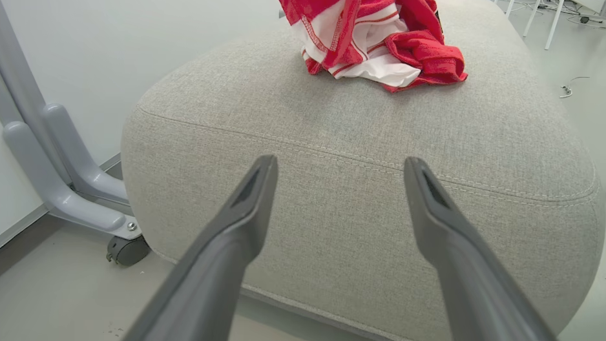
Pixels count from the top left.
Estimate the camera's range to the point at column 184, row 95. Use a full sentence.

The camera is separated from the point at column 184, row 95 by 36.8 centimetres.

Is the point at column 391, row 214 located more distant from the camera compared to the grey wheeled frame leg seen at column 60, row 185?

No.

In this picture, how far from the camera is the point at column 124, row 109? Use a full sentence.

Measured from the camera, the point at column 124, row 109 is 71.2 centimetres away.

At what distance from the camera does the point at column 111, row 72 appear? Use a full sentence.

The distance from the camera to the point at column 111, row 72 comes out to 66.4 centimetres.

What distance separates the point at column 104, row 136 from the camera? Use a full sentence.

The point at column 104, row 136 lies at roughly 68.8 centimetres from the camera.

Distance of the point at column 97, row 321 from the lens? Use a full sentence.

In this image, the depth of the point at column 97, row 321 is roughly 51.1 centimetres.

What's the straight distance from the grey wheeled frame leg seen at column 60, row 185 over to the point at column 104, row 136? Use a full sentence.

The straight-line distance between the grey wheeled frame leg seen at column 60, row 185 and the point at column 104, row 136 is 13.3 centimetres.

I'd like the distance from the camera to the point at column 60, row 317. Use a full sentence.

The camera sees the point at column 60, row 317 at a depth of 51.6 centimetres.

